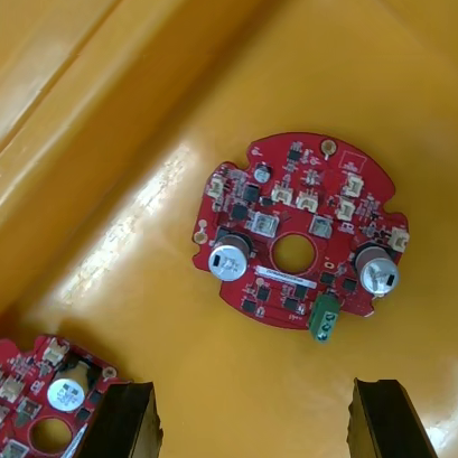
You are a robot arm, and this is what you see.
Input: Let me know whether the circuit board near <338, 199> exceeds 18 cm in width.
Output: nope
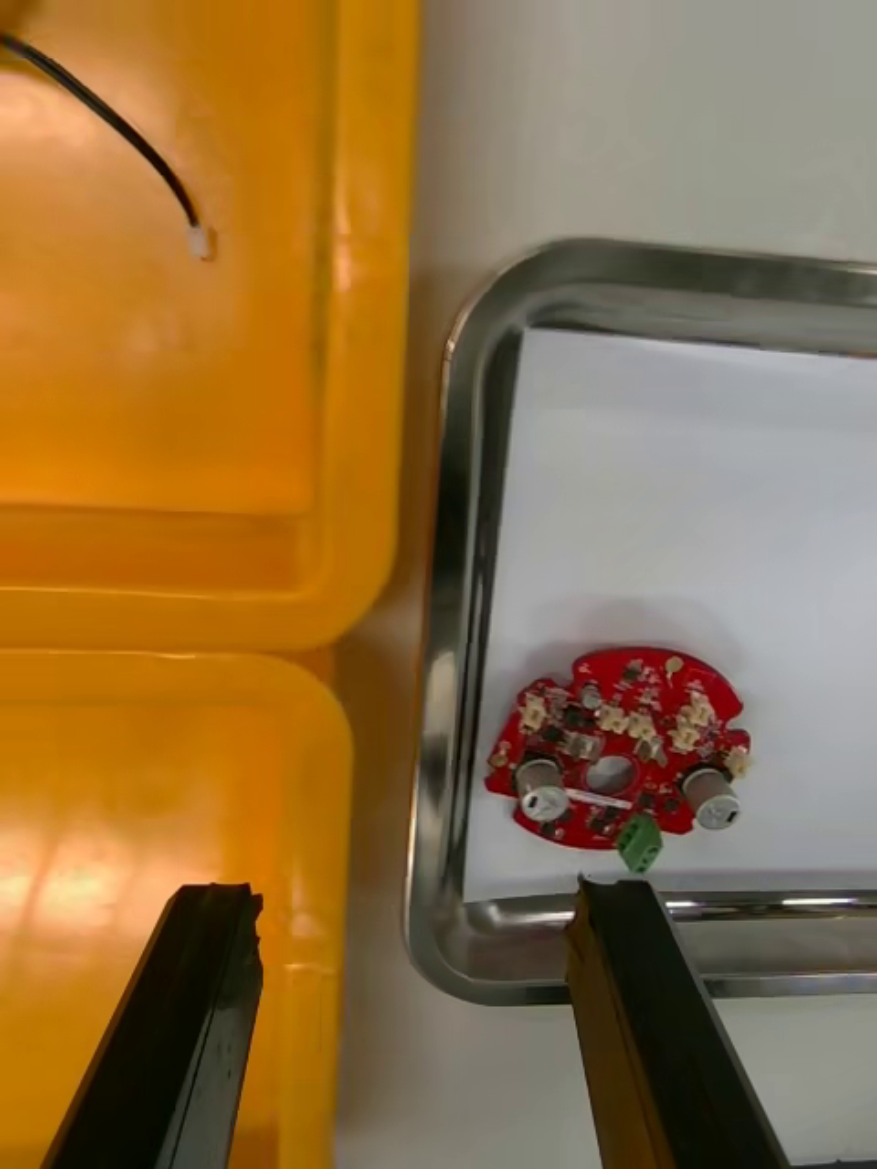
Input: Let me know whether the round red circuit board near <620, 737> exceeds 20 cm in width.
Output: nope
